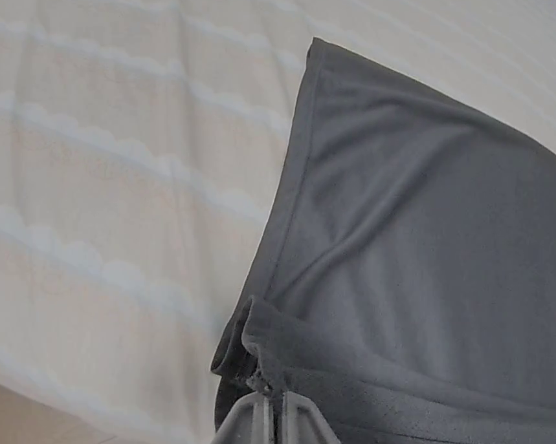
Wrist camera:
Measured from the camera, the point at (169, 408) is 17 cm away.
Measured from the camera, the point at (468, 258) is 24 cm away.
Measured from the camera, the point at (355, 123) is 26 cm away.
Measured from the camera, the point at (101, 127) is 21 cm away.
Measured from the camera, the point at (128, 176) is 20 cm away.
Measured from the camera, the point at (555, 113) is 40 cm away.
